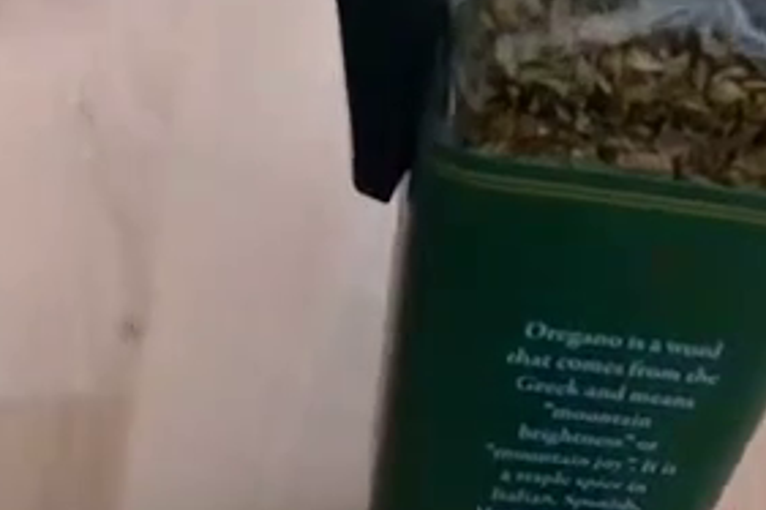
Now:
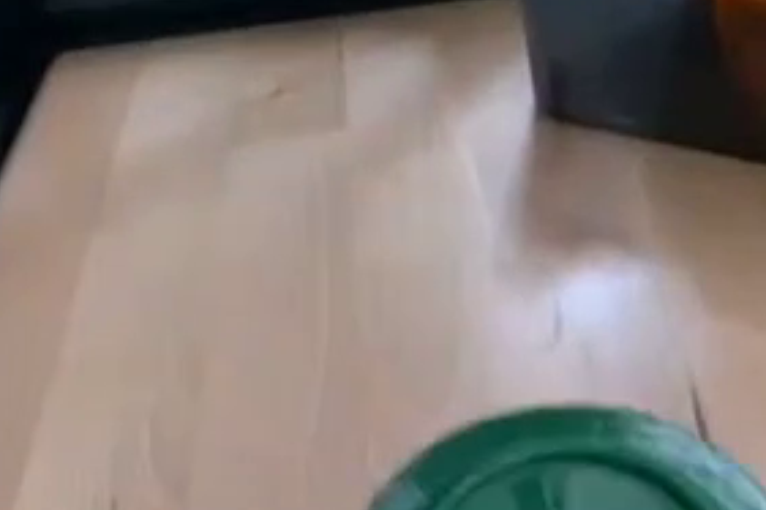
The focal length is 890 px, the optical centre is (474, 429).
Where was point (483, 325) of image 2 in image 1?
hidden
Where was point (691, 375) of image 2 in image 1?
hidden
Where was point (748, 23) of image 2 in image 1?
out of view
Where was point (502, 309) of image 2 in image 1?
hidden
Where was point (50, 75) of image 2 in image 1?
out of view
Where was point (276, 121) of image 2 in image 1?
out of view
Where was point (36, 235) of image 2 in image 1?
out of view
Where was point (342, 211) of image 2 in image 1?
out of view
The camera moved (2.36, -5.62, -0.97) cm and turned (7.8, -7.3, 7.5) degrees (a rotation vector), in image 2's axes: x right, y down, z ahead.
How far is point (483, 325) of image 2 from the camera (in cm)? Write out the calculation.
Same point in image 1: hidden, so can't triangulate
Estimated depth ≈ 27.4 cm
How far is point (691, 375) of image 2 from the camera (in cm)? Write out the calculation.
Same point in image 1: hidden, so can't triangulate
Estimated depth ≈ 25.5 cm
